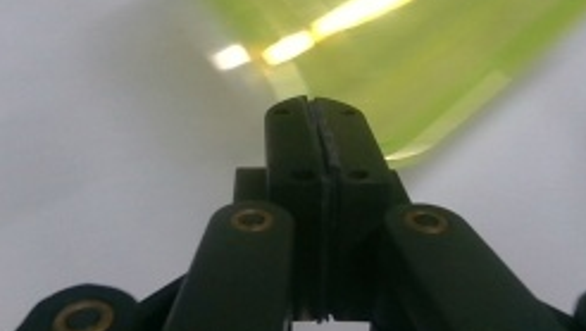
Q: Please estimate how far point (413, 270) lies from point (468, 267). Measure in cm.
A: 0.7 cm
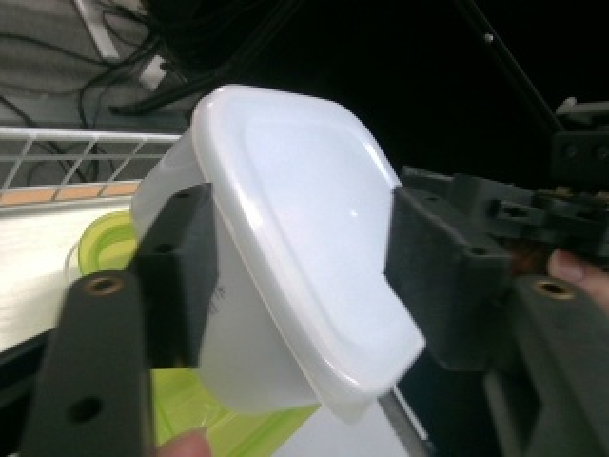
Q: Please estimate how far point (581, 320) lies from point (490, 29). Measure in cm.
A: 129.3 cm
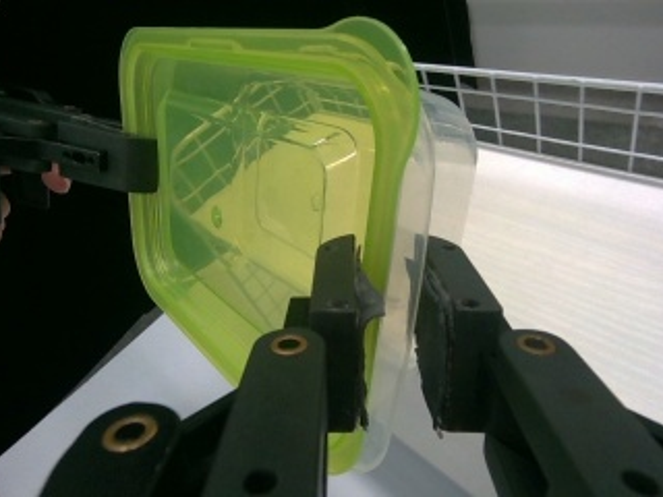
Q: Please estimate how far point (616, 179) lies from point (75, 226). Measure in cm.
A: 111.8 cm
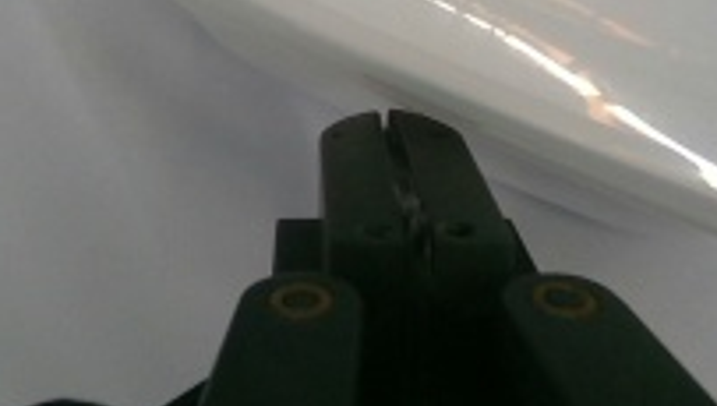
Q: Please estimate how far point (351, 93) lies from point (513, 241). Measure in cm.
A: 7.4 cm
